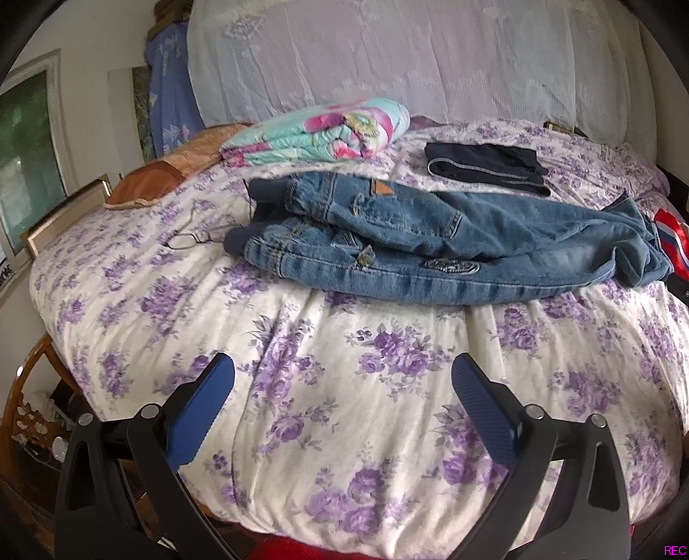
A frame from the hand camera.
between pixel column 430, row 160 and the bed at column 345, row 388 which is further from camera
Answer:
Pixel column 430, row 160.
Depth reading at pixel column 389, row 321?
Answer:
196 mm.
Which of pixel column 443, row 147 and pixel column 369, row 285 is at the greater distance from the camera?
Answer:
Pixel column 443, row 147.
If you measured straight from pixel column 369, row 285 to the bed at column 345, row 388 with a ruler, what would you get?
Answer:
71 mm.
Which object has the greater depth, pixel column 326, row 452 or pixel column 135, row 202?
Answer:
Pixel column 135, row 202.
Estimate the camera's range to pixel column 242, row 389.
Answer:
156 mm.
